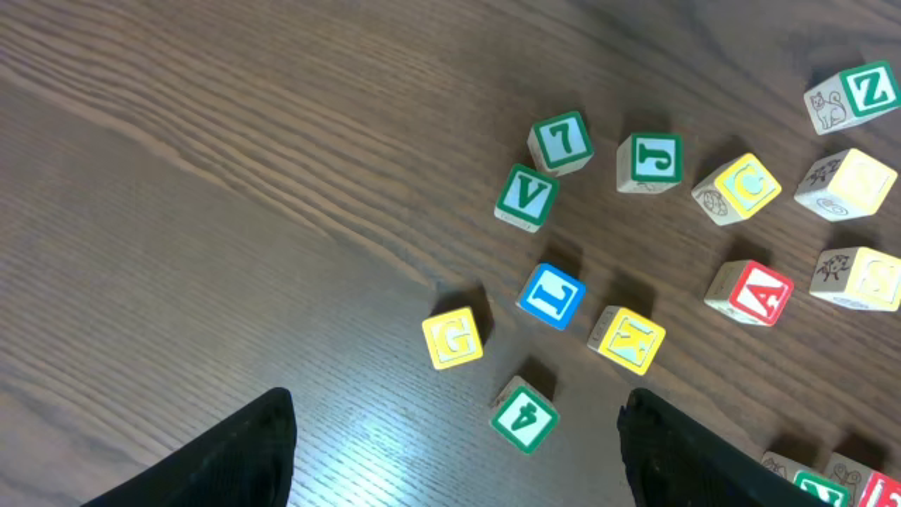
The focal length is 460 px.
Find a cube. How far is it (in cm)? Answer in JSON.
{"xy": [849, 180], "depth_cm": 26.4}
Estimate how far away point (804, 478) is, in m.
0.254
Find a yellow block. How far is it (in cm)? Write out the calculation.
Pixel: (448, 328)
Edges: (445, 313), (460, 364)
Size in pixels = sqrt((460 - 445)^2 + (364 - 313)^2) = 53 px
Physical size ≈ 3.1 cm
Distance from the camera = focal length * physical size / size in pixels = 460 * 3.1 / 53 = 26.9 cm
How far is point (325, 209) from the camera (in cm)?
31.1
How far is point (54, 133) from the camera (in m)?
0.326
